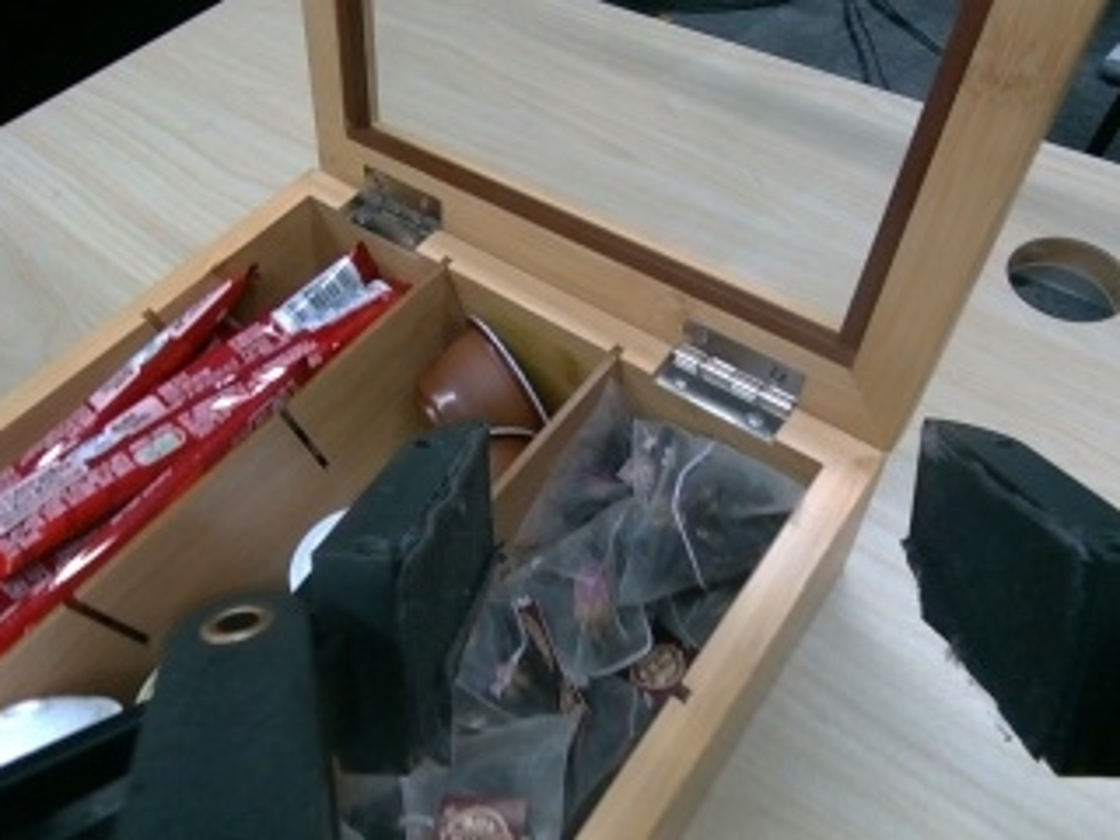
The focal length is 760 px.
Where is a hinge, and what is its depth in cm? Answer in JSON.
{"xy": [733, 379], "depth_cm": 21.3}
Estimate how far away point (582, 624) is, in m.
0.190
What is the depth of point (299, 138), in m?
0.417
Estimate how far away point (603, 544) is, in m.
0.194
